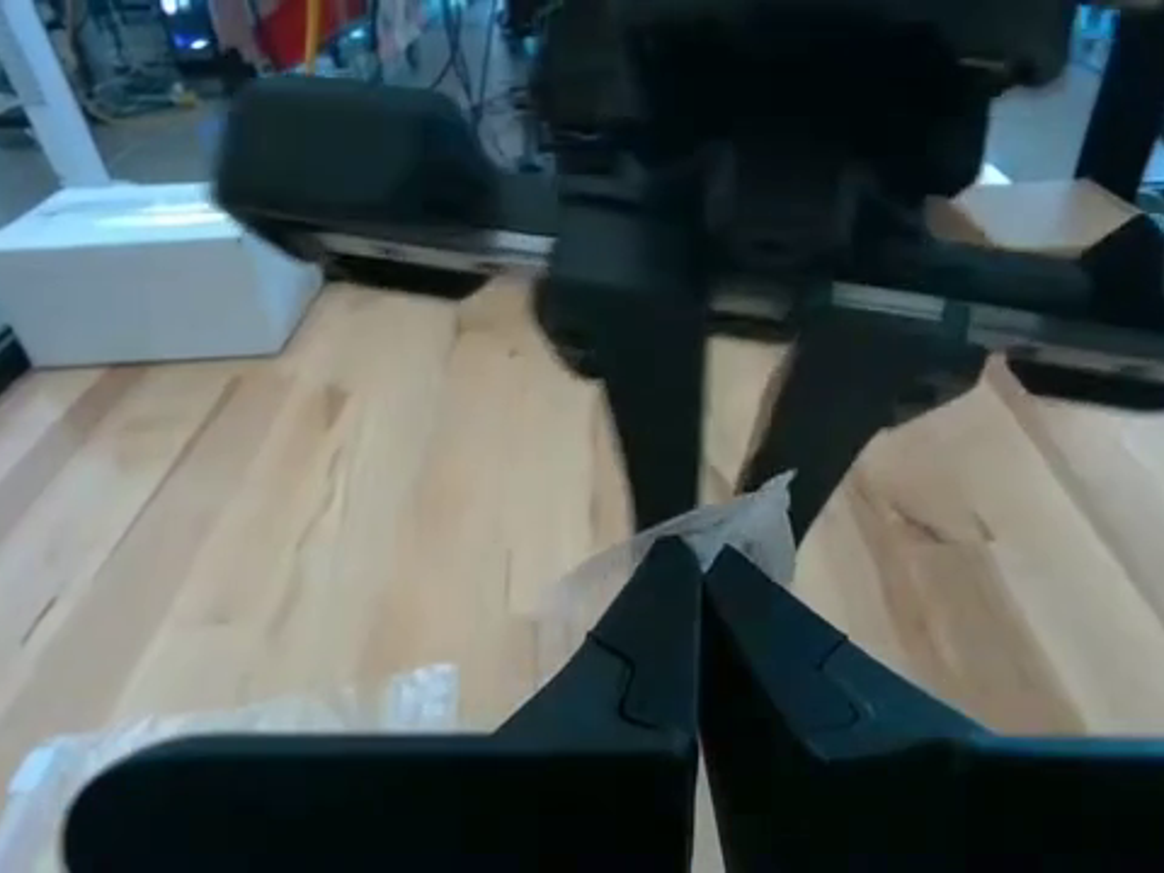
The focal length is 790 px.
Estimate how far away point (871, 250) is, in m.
0.14
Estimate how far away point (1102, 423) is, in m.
0.40
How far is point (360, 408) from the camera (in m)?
0.44
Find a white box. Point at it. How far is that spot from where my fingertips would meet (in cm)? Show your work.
Where the fingertips would meet: at (695, 581), depth ~ 11.0 cm
White box: at (134, 277), depth ~ 45.6 cm
Forward = object depth - fingertip depth = 45.6 - 11.0 = 34.6 cm
Right of the fingertips ~ -29.6 cm
Down from the fingertips ~ -11.7 cm
Total distance = sqrt(forward**2 + right**2 + down**2) = sqrt(34.6**2 + (-29.6)**2 + (-11.7)**2) = 47.0 cm
